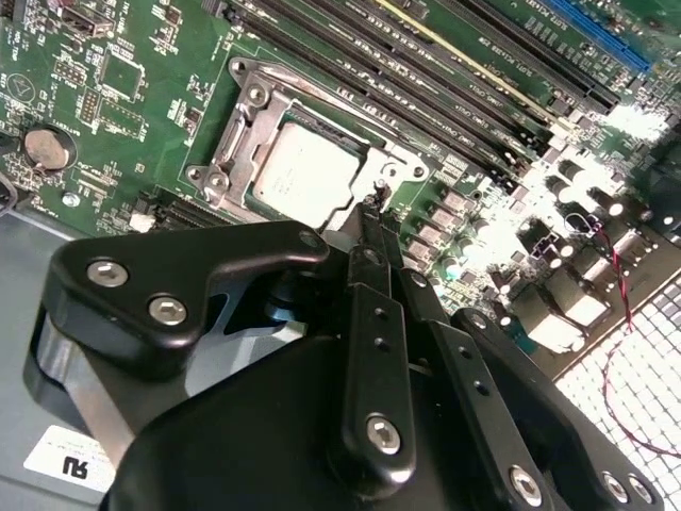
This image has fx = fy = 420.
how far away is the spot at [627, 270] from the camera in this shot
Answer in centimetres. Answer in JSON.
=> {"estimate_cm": 20.9}
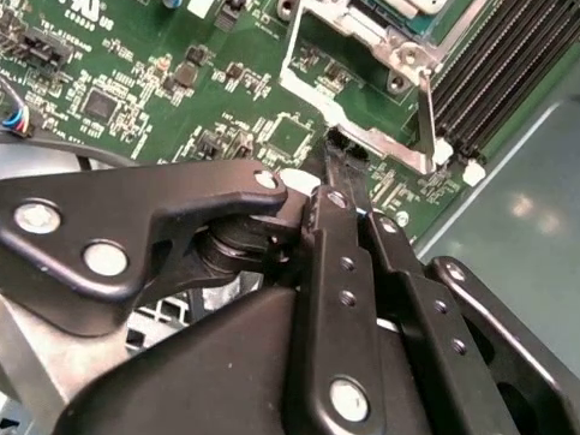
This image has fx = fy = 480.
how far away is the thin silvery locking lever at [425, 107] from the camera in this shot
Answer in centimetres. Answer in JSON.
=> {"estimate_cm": 20.0}
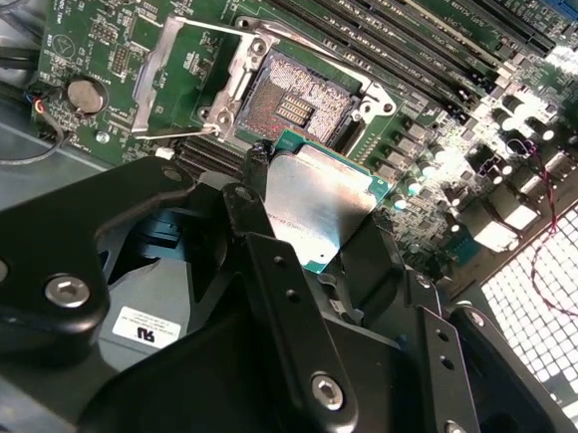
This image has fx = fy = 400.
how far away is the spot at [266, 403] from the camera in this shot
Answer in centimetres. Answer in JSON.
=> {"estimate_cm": 6.5}
